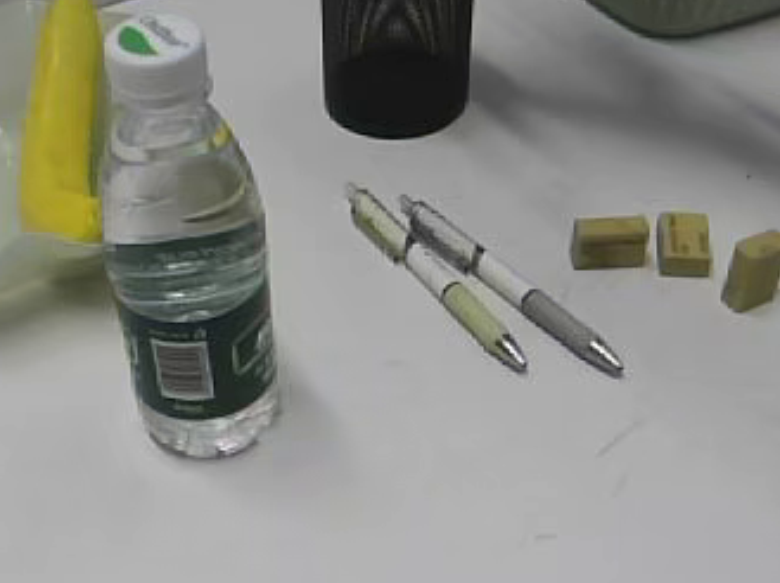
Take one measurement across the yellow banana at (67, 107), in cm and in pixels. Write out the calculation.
Actual size ≈ 3.3 cm
Edge pixels: (27, 107), (96, 107)
Apparent size = 96 - 27 = 69 px
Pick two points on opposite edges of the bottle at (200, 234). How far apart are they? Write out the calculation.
Actual size ≈ 5.4 cm
Edge pixels: (108, 242), (264, 229)
Apparent size = sqrt((264 - 108)^2 + (242 - 229)^2) = 157 px
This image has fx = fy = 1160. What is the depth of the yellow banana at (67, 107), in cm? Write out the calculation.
Distance = focal length * actual size / apparent size = 1160 * 3.3 / 69 = 55.5 cm
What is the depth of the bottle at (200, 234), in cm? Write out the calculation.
Distance = focal length * actual size / apparent size = 1160 * 5.4 / 157 = 39.9 cm
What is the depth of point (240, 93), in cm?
65.4
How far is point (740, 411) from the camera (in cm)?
47.1
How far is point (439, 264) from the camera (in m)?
0.533
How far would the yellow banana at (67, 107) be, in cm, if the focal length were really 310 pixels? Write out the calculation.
Distance = focal length * actual size / apparent size = 310 * 3.3 / 69 = 14.8 cm
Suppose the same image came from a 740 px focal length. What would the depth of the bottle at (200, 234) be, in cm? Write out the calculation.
Distance = focal length * actual size / apparent size = 740 * 5.4 / 157 = 25.5 cm
